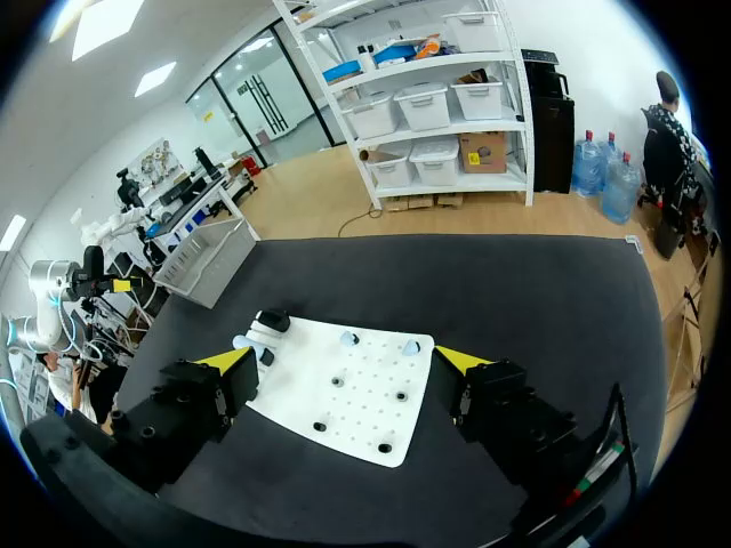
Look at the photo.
- In this picture, how far from the camera is the point at (434, 115) (centimeters)? Digits only.
= 108.0
- The point at (443, 112) closer than 200 cm to the lens? Return a boolean.
= true
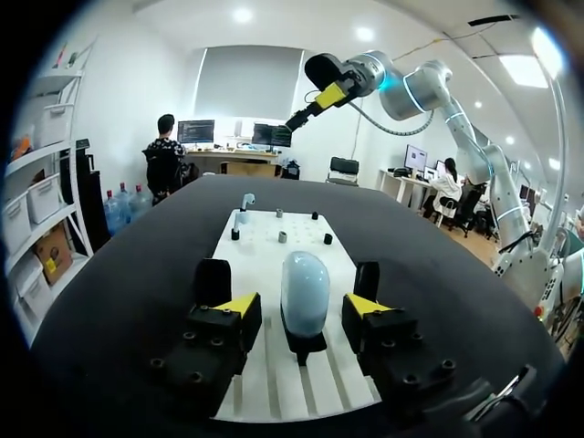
- In this picture, how far from the camera is the point at (203, 121) (centimeters)? Digits only.
= 215.0
- The point at (395, 161) closer than 600 cm to the lens? Return a boolean.
= true
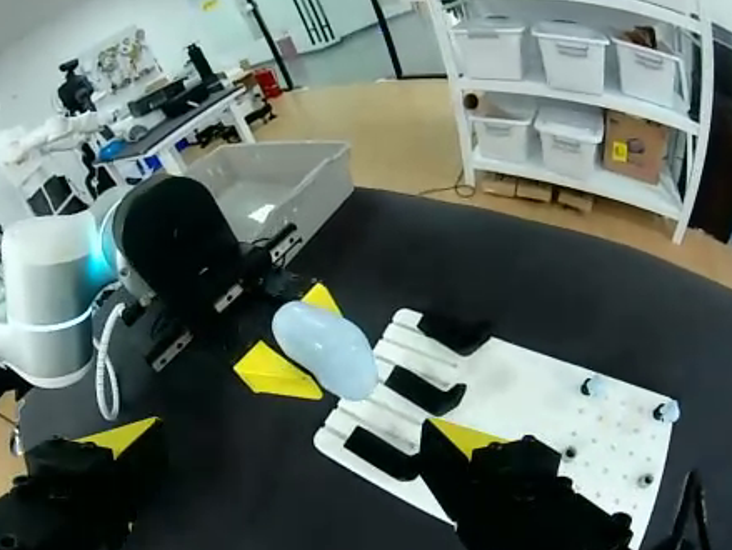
- In this picture, how far from the camera is the point at (349, 259) (centimeters)? Digits only.
= 43.5
- The point at (257, 115) closer than 200 cm to the lens? Return a boolean.
= false
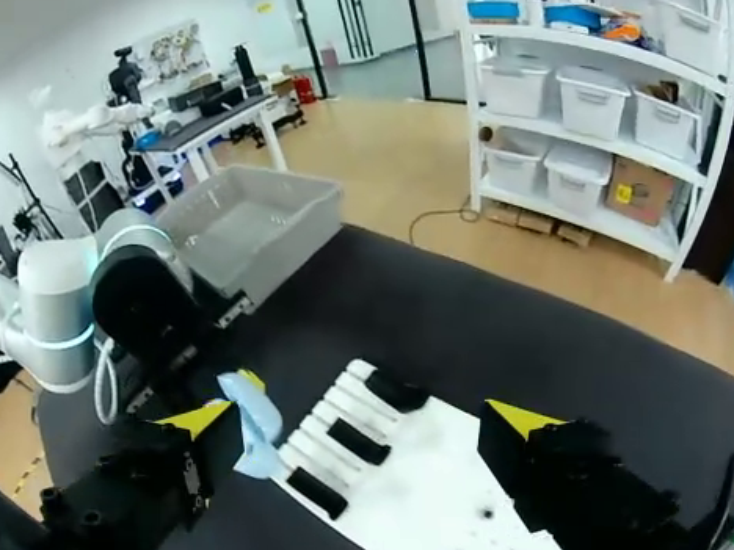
- In this picture, how far from the camera is the point at (465, 170) (centimeters)? Digits only.
= 207.6
- The point at (521, 191) closer than 200 cm to the lens? Return a boolean.
= true
